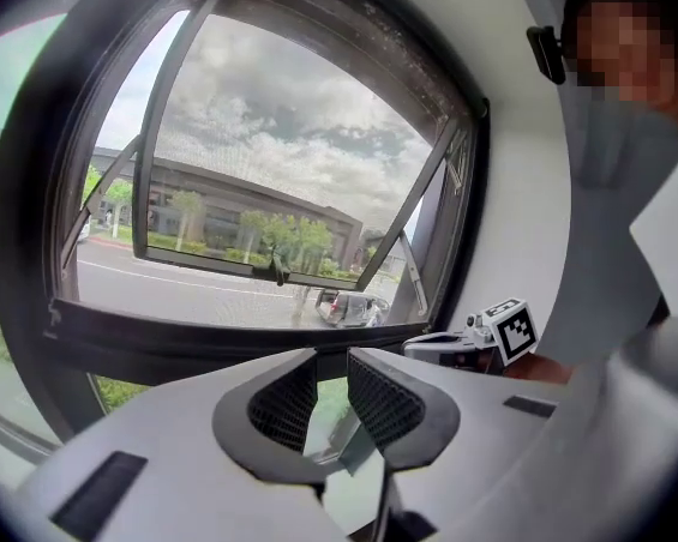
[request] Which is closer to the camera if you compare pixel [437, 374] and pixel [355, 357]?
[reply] Of pixel [355, 357] and pixel [437, 374], the one nearer the lens is pixel [437, 374].
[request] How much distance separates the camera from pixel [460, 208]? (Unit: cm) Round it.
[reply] In camera coordinates, pixel [460, 208] has a depth of 47 centimeters.
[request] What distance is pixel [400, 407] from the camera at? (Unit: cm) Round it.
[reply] Pixel [400, 407] appears at a camera distance of 7 centimeters.
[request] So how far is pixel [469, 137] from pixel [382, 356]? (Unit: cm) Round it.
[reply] The 3D distance between pixel [469, 137] and pixel [382, 356] comes to 72 centimeters.
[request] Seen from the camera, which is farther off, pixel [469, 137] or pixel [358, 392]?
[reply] Between pixel [469, 137] and pixel [358, 392], the one lying at greater depth is pixel [469, 137].
